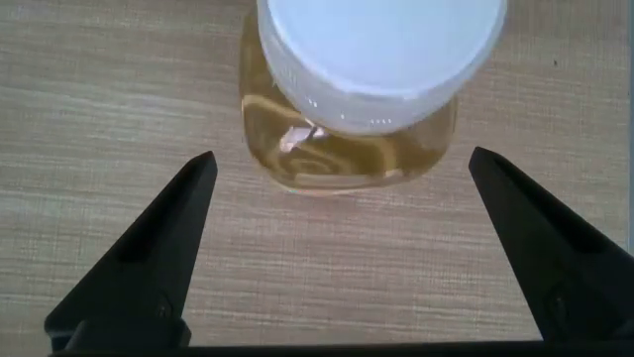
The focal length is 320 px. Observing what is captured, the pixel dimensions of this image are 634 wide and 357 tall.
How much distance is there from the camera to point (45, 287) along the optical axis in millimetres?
198

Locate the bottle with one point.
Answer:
(346, 149)

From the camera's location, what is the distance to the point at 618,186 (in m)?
0.225

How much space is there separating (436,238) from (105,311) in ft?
0.636

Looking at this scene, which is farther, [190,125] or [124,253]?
[190,125]

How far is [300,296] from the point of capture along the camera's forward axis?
0.674 ft

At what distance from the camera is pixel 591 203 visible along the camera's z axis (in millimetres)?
222

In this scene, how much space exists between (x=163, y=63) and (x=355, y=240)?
0.171 meters

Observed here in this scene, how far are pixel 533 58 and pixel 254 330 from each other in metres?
0.267

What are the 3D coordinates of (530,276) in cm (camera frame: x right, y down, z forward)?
(5.9, 2.8, 8.8)

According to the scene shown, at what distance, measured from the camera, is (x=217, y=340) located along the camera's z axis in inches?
7.76

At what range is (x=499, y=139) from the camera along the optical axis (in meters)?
0.222

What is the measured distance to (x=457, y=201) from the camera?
8.50 inches

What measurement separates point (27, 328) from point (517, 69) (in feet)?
1.192

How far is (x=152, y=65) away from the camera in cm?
21.1

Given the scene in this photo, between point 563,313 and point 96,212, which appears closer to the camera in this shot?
point 563,313

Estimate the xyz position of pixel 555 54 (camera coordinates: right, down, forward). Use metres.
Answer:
(0.172, -0.088, 0.229)

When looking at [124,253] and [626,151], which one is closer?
[124,253]
